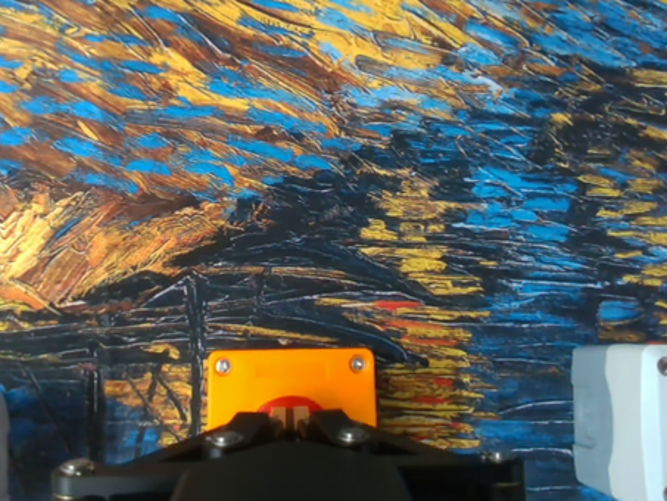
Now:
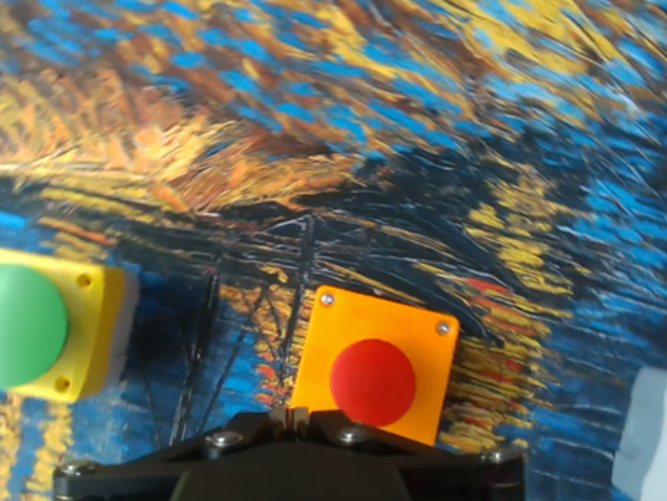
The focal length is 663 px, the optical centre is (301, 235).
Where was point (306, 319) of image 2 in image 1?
[207, 394]
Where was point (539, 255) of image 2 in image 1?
[440, 258]
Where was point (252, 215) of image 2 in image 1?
[124, 292]
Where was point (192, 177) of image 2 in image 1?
[44, 266]
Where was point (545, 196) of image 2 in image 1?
[431, 196]
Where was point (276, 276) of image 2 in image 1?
[166, 354]
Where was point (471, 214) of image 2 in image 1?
[362, 232]
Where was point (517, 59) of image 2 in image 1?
[369, 64]
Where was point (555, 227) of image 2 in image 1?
[449, 226]
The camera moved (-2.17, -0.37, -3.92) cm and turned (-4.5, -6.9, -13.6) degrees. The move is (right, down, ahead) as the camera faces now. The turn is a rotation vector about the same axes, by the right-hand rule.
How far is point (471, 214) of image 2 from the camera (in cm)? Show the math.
Match in image 1: (362, 232)
Lens distortion: small
Without the rotation = (362, 232) rotated by (4.5, 6.9, 13.6) degrees = (449, 204)
Disparity in x = 449 - 471 = -22 px
Pixels from centre = 449 - 301 = 148 px
Depth = (focal length * move right - pixels from centre * move ahead) / disparity = (663 * (-2.17) - 148 * (-3.92)) / (-22) = (-1438.71 - (-580.16)) / (-22) = -858.55 / (-22) = 39.0 cm
